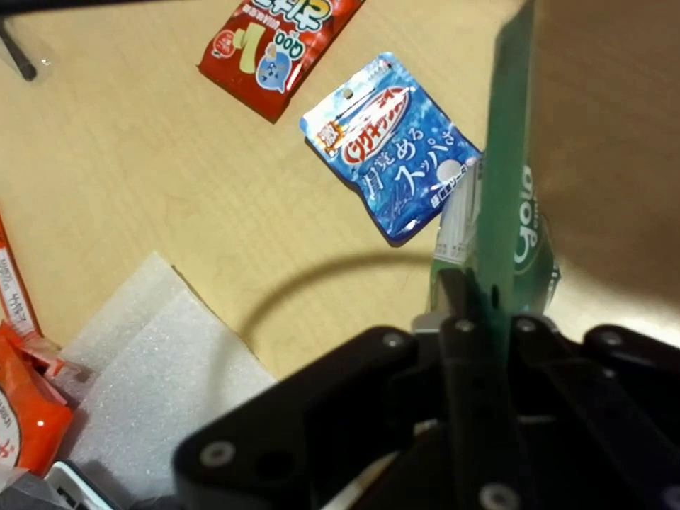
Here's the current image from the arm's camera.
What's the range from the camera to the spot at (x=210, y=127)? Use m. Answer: Approximately 0.439 metres
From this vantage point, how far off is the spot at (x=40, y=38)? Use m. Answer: Approximately 0.551 metres
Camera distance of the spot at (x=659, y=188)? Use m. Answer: Approximately 0.300 metres
